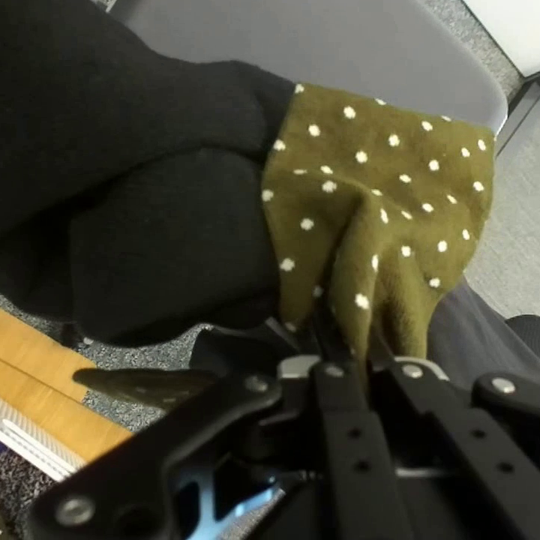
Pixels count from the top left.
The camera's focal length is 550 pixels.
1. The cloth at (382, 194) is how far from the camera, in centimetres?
roughly 16.8 cm
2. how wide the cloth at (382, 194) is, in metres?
roughly 0.067 m
